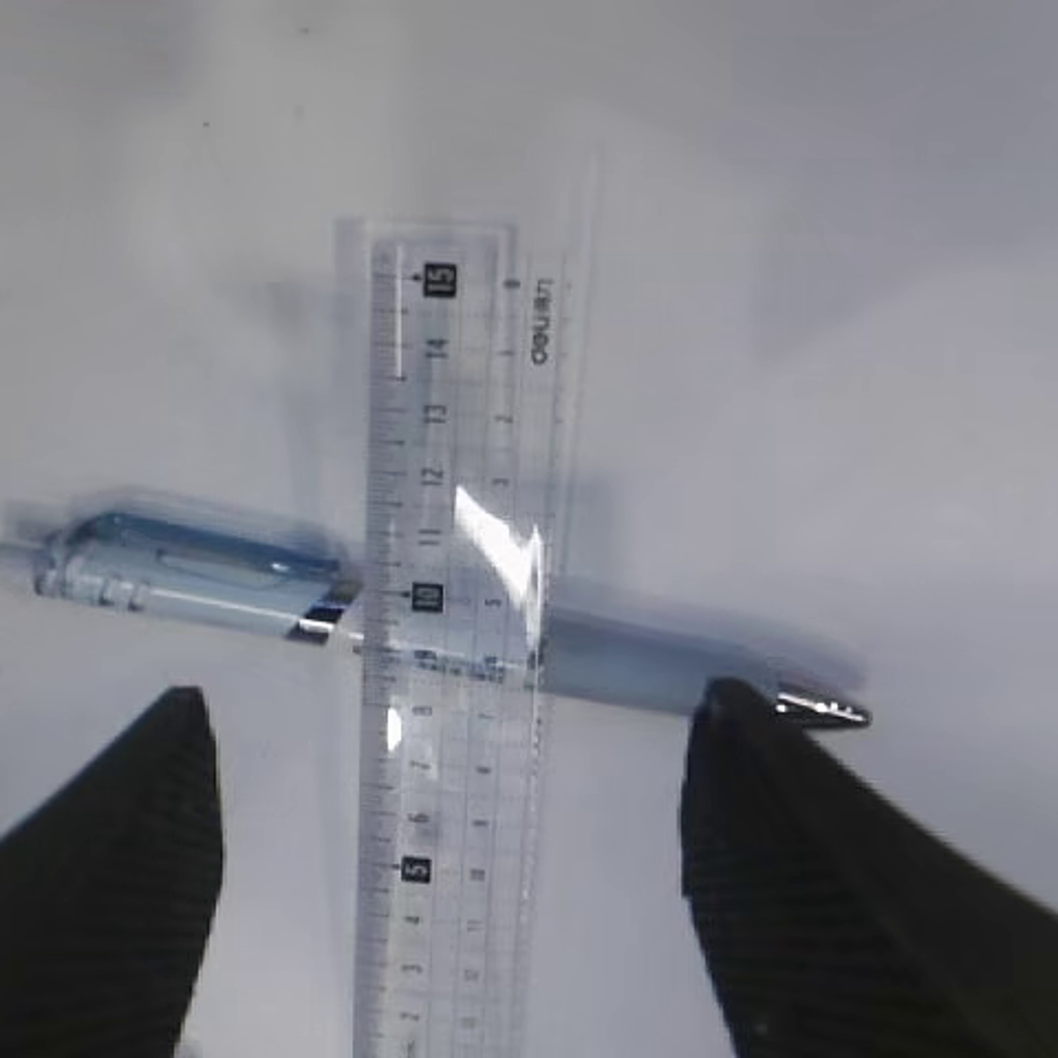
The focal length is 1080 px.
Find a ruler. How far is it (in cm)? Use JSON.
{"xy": [466, 314], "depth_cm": 16.3}
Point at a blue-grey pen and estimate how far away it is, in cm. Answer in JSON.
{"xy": [120, 560], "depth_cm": 18.1}
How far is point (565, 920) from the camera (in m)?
0.194
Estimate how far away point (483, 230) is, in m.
0.174
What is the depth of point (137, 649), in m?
0.191
